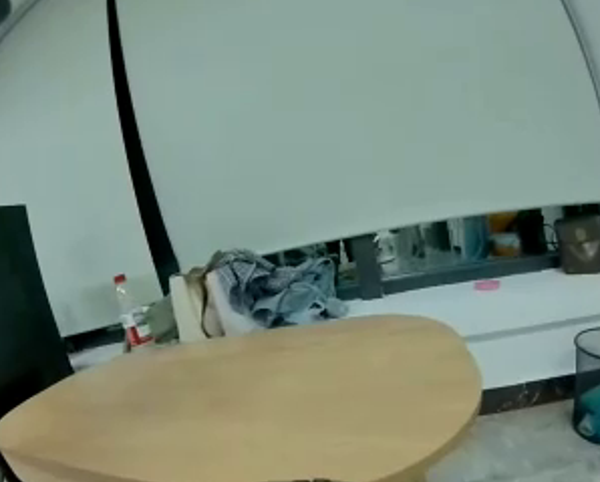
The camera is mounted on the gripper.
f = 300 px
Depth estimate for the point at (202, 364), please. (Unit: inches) Maybe 22in.
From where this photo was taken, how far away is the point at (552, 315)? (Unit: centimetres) Looks like 68cm.
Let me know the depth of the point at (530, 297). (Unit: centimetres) That's 74cm.
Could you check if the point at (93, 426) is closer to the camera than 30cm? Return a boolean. False
